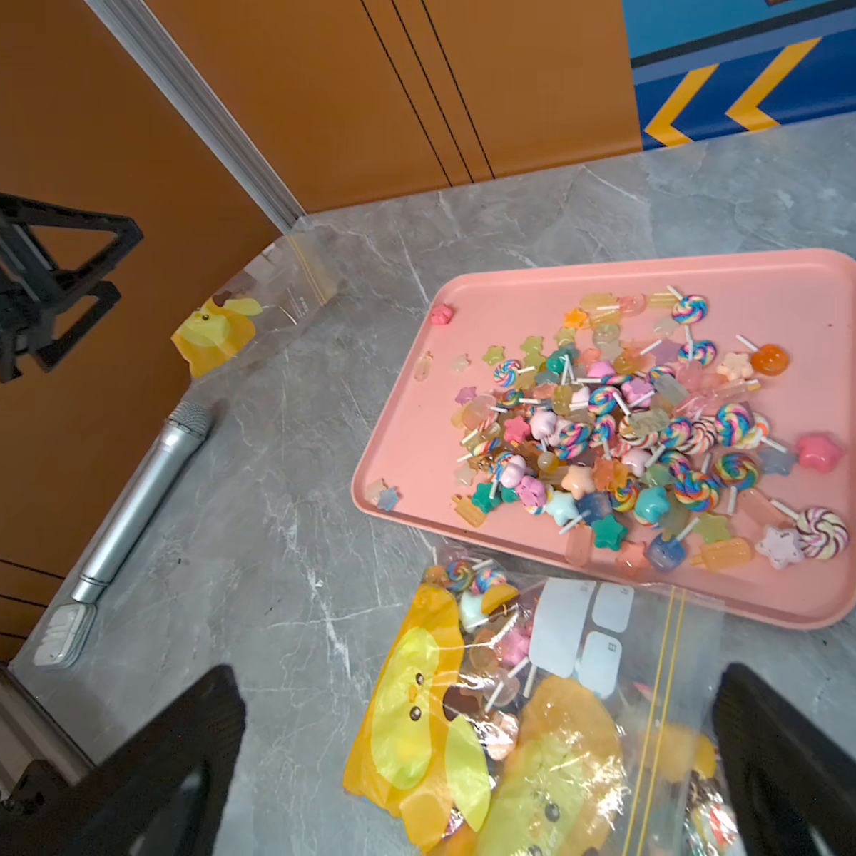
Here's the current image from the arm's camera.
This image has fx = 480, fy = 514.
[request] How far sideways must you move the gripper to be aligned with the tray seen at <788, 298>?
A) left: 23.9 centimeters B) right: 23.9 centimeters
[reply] B
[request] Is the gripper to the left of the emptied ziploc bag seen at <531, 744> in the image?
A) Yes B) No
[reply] A
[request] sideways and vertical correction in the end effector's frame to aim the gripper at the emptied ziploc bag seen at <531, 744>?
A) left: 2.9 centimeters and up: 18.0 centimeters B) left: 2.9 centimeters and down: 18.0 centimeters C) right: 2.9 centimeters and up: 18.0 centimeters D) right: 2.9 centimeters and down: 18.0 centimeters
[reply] D
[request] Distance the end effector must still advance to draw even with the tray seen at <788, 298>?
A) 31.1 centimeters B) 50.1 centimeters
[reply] A
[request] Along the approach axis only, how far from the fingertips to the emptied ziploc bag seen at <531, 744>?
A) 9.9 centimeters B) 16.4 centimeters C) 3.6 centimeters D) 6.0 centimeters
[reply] A
